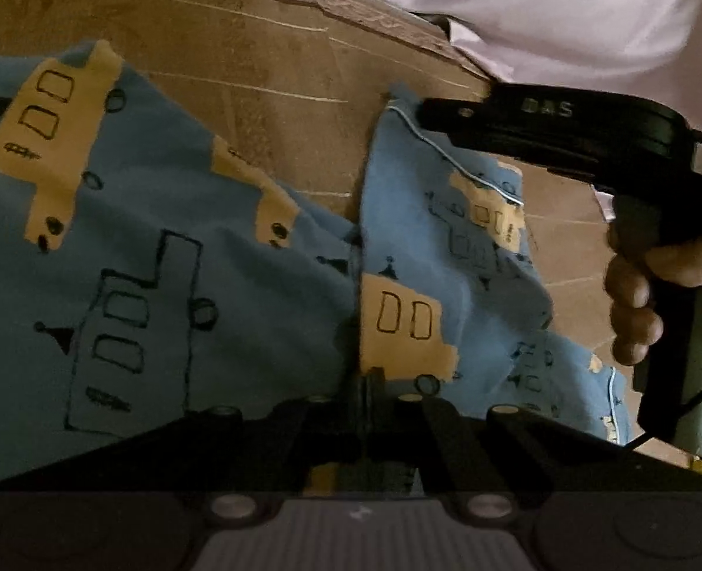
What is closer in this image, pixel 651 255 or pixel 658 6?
pixel 651 255

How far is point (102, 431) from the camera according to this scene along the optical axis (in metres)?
0.117

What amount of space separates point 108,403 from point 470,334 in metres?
0.184

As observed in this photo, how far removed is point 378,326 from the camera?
191mm

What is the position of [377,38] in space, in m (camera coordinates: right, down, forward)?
(0.020, -0.197, 0.305)

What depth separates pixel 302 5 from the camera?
265 millimetres

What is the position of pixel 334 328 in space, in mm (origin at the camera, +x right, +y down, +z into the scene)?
(-7, 18, 184)

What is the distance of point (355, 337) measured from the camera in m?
0.187

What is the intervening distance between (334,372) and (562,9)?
1.286 feet

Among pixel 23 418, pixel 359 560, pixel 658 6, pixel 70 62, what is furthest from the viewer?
pixel 658 6

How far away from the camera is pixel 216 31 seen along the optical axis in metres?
0.212

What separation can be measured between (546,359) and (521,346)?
0.032m

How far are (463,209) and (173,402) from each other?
8.65 inches

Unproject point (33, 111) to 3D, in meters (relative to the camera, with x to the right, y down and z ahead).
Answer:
(-0.130, -0.069, 0.130)

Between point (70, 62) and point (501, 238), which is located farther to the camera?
point (501, 238)

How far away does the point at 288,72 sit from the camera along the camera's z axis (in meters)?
0.234

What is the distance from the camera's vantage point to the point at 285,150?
212mm

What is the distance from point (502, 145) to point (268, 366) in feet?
0.468

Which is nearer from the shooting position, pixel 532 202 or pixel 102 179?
pixel 102 179

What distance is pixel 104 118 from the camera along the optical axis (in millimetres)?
150

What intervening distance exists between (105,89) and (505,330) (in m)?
0.252

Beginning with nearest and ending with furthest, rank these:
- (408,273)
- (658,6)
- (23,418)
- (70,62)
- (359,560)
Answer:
(359,560) < (23,418) < (70,62) < (408,273) < (658,6)

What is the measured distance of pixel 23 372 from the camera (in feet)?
0.353
